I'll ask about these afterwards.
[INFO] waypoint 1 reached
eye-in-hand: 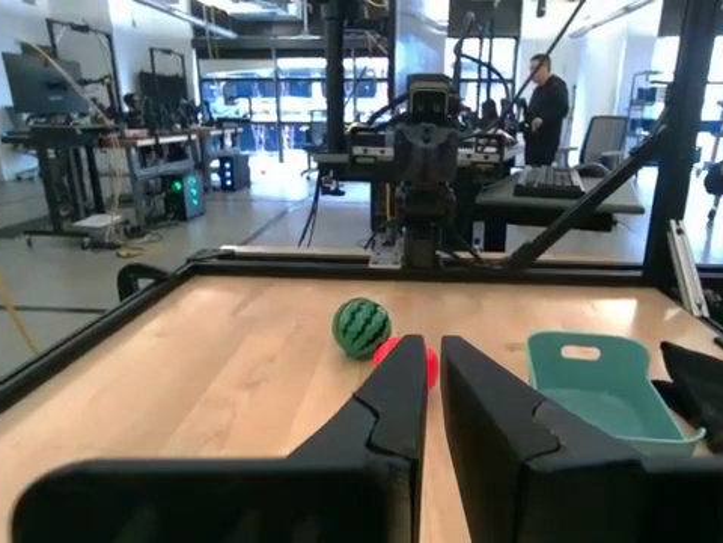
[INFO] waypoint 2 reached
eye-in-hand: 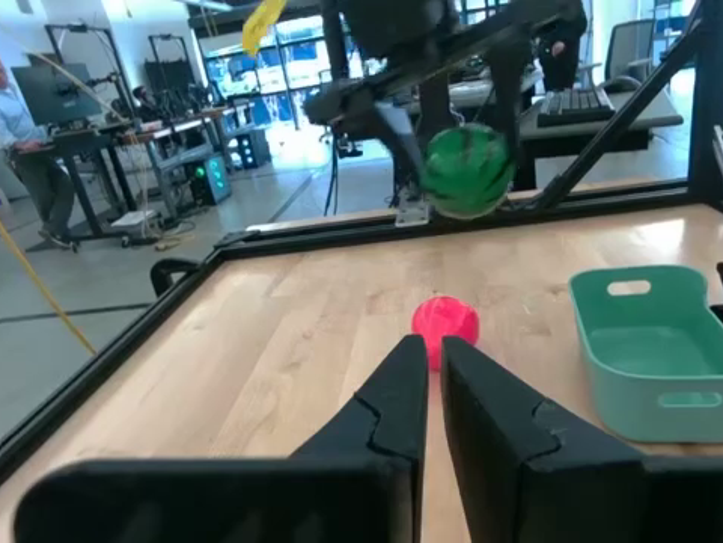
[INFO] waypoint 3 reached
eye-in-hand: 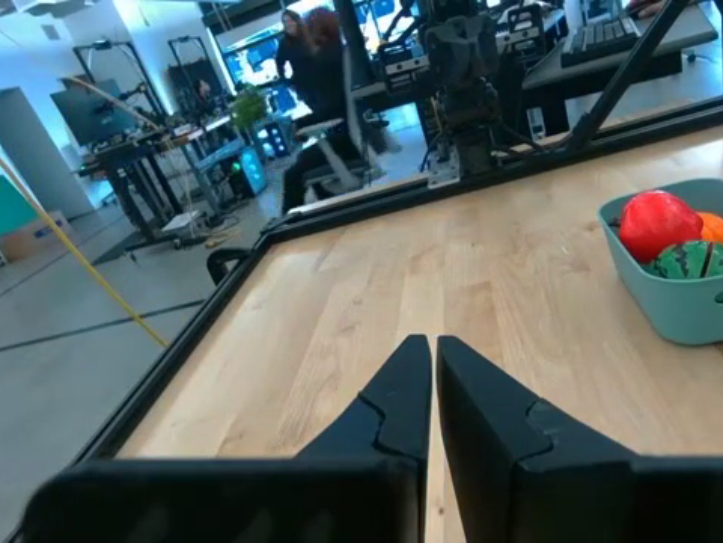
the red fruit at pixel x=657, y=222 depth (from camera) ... 34.8 cm
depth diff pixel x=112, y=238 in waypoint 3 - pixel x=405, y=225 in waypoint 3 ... 461.4 cm
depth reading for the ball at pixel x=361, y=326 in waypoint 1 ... 51.1 cm
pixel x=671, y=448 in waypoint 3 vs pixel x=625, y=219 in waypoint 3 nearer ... pixel x=671, y=448 in waypoint 3
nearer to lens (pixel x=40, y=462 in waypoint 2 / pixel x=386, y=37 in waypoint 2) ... pixel x=386, y=37 in waypoint 2
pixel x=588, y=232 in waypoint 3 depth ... 50.8 cm
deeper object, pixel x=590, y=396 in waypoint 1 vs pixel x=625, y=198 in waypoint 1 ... pixel x=625, y=198 in waypoint 1
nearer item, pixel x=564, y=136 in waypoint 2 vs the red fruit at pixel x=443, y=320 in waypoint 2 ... the red fruit at pixel x=443, y=320 in waypoint 2
